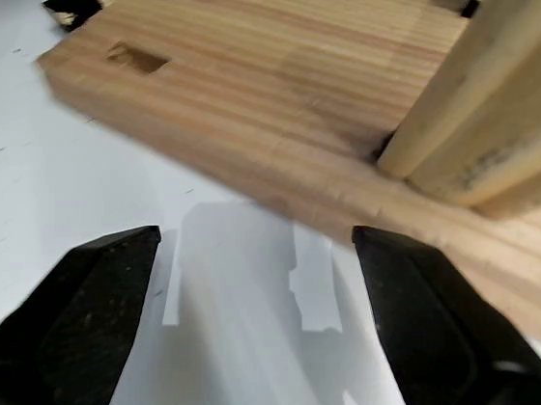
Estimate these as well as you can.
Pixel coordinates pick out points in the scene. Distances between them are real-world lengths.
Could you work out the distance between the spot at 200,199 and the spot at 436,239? approx. 9.7 centimetres
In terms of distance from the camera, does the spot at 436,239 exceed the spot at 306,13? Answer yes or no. no
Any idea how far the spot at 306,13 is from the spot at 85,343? approx. 19.5 centimetres
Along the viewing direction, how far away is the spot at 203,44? approx. 16.5 centimetres
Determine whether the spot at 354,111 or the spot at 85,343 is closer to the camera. the spot at 85,343
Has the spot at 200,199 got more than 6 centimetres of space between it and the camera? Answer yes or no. yes
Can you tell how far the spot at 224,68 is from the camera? approx. 15.4 centimetres
